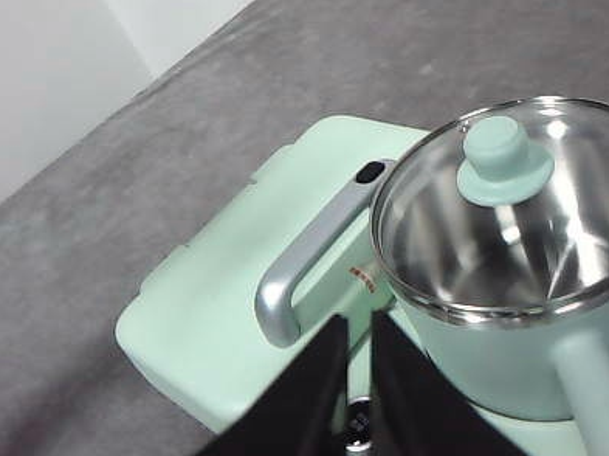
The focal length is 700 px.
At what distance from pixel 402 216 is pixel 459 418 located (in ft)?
1.03

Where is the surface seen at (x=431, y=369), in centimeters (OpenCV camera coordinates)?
(1.8, 2.0, 10.0)

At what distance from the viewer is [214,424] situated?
17.46 inches

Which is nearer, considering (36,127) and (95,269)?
(95,269)

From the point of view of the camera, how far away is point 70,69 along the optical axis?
1.56 meters

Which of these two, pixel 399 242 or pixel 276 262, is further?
pixel 276 262

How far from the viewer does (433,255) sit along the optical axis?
1.274ft

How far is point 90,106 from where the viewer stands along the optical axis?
1614 mm

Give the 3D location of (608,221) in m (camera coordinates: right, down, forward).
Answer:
(0.160, -0.003, 0.361)

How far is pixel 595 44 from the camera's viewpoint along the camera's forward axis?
670 millimetres

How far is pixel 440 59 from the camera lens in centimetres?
76.3

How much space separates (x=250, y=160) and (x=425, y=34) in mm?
262

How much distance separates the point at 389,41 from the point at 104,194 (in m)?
0.39

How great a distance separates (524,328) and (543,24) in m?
0.52

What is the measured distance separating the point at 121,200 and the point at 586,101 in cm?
56.5

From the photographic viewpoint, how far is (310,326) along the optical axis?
0.43 metres

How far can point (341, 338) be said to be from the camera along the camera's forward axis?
11.1cm

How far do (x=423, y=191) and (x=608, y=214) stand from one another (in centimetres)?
10.1

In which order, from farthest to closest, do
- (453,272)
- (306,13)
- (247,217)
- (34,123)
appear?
(34,123) > (306,13) > (247,217) > (453,272)

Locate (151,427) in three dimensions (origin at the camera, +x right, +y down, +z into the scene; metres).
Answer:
(-0.114, 0.148, 0.551)

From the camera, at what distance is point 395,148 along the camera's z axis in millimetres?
522

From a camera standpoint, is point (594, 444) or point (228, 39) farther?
point (228, 39)

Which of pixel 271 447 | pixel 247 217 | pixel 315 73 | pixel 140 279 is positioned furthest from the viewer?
pixel 315 73
